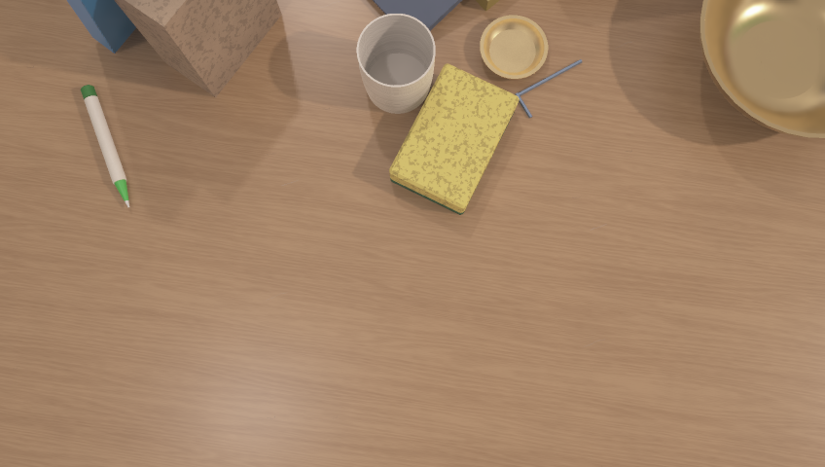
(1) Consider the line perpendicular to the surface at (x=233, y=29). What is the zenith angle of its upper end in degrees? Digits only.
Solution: 90
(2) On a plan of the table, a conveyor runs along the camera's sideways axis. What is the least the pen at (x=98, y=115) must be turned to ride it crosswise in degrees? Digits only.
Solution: 23
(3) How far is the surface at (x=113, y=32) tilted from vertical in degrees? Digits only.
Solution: 17
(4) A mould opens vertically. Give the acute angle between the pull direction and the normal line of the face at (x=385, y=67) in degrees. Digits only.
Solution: 0
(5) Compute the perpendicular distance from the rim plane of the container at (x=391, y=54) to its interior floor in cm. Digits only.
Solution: 5.6
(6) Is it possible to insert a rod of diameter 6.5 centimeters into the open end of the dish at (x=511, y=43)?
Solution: nope
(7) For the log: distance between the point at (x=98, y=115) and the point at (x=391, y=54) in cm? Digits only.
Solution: 22.0
